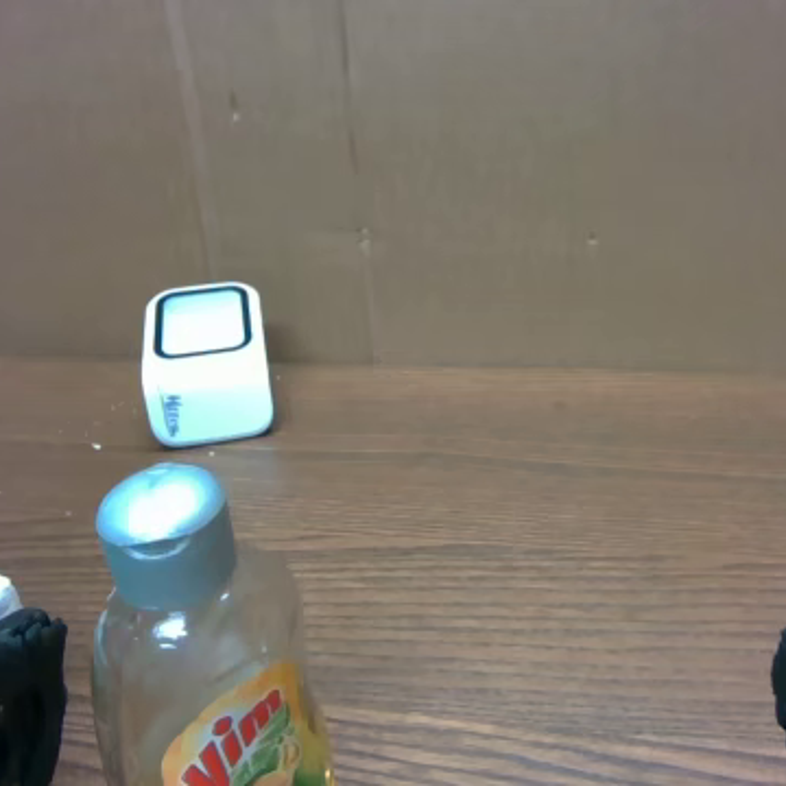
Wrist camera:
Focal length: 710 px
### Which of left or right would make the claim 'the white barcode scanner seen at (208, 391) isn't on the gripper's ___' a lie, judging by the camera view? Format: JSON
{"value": "left"}

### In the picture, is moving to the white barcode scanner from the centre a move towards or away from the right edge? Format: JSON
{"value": "away from"}

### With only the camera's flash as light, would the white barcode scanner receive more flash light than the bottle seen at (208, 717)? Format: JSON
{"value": "no"}

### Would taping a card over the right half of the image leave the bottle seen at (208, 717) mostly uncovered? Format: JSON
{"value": "yes"}

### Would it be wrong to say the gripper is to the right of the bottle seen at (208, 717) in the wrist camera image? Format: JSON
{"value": "no"}

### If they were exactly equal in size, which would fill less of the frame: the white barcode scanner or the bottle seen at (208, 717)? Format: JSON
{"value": "the white barcode scanner"}

